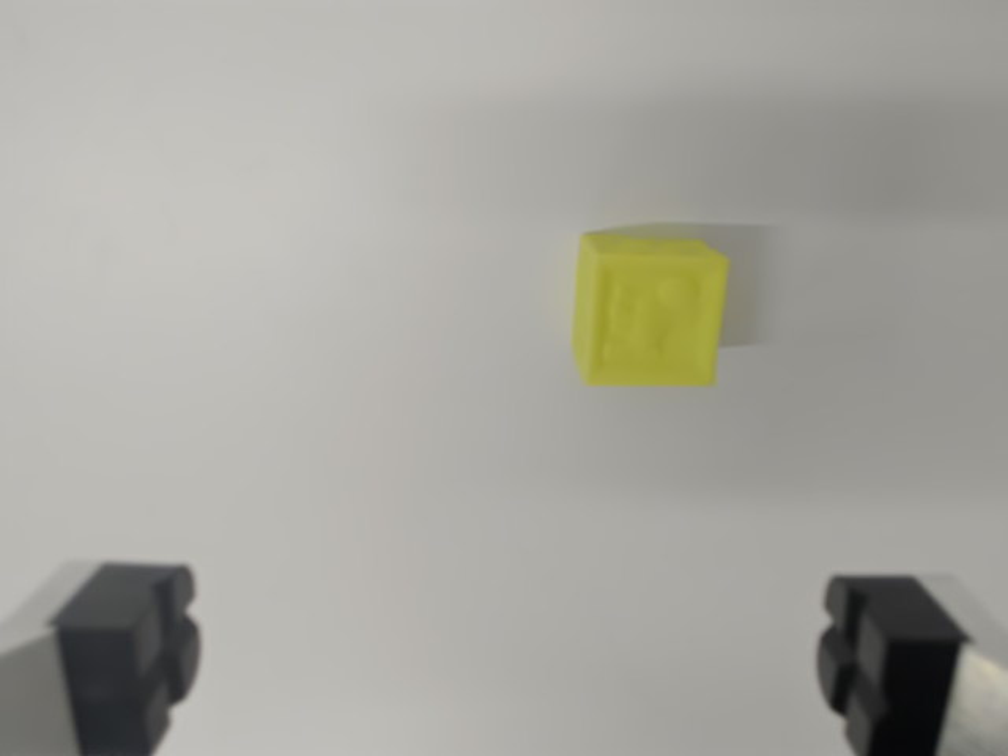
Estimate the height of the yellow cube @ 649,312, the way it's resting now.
~0.051 m
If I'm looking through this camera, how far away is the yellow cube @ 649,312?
~0.323 m
